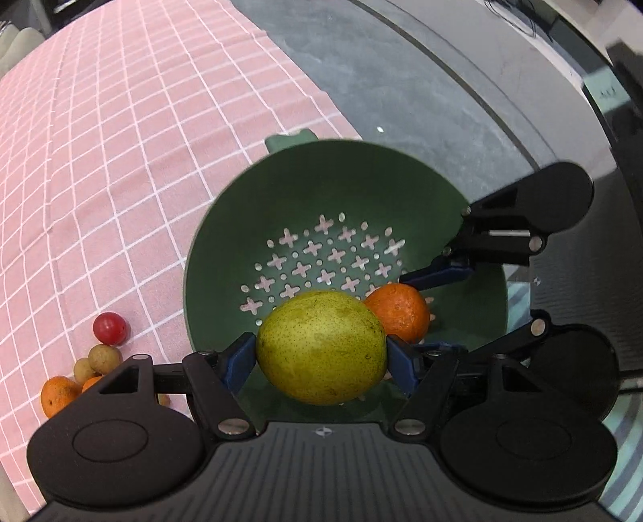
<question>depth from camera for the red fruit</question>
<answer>~0.180 m.</answer>
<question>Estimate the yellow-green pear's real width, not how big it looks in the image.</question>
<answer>~0.058 m.</answer>
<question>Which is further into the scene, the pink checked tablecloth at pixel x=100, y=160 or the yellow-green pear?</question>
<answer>The pink checked tablecloth.</answer>
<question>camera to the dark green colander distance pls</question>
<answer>~0.176 m.</answer>
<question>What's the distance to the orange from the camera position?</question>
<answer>~0.173 m.</answer>
